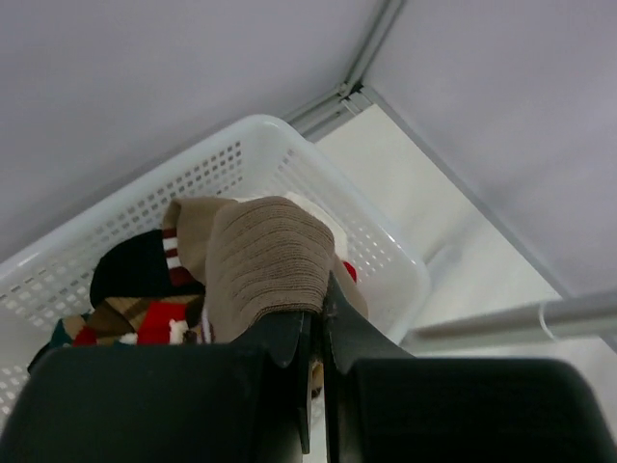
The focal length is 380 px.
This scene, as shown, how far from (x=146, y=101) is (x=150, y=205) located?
9.5 cm

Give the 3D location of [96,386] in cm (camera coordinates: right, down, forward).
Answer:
(-1.9, 1.3, 3.2)

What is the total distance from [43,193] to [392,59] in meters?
0.49

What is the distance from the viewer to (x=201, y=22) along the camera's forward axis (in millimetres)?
313

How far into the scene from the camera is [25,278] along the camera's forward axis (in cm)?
29.1

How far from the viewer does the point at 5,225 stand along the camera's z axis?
0.34 m

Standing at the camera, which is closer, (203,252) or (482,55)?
(203,252)

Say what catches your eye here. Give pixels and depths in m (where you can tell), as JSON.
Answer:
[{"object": "white basket", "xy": [251, 145], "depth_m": 0.406}, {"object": "tan ribbed sock", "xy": [265, 256]}]

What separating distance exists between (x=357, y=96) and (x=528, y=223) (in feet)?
1.10

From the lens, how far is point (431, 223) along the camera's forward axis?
0.55 meters

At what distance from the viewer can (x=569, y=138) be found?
1.527 feet

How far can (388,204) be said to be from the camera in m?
0.54

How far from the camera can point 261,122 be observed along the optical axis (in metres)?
0.39

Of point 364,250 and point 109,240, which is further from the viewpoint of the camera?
point 364,250

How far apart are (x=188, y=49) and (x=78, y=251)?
0.647 ft

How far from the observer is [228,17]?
0.33 m

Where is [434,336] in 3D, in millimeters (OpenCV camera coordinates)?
(100, 86, 311)

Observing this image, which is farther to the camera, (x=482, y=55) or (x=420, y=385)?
(x=482, y=55)
